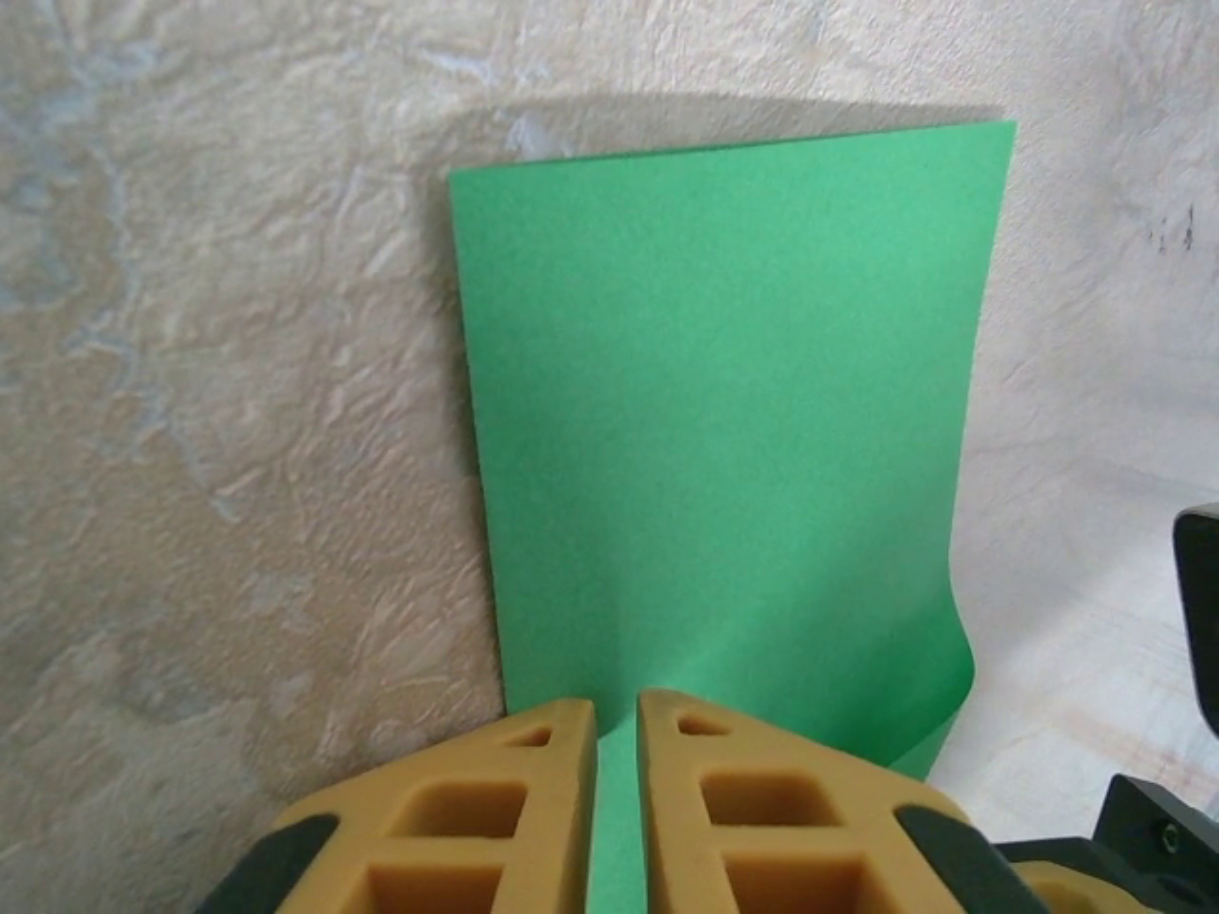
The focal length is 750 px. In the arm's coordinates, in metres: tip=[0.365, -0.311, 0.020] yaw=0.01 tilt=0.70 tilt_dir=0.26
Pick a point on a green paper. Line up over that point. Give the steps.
Green paper: at (720, 337)
Going straight down, the gripper lands at: (600, 717)
Gap right in the image: about 0.015 m
Gap up in the image: about 0.047 m
Image right, in the arm's axes = (cos(yaw), sin(yaw)) = (cos(0.01), sin(0.01)) = (1.000, 0.010)
Image up, in the arm's axes = (-sin(yaw), cos(yaw)) = (-0.010, 1.000)
Move = gap right * image right + gap up * image up = 0.015 * (1.000, 0.010) + 0.047 * (-0.010, 1.000) = (0.015, 0.047) m
New position = tip + move = (0.365, -0.311) + (0.015, 0.047) = (0.380, -0.264) m
Length of the move = sqrt(0.015^2 + 0.047^2) = 0.049 m
Lined up before moving (within 0.02 m)? 0.049 >= 0.02, so no
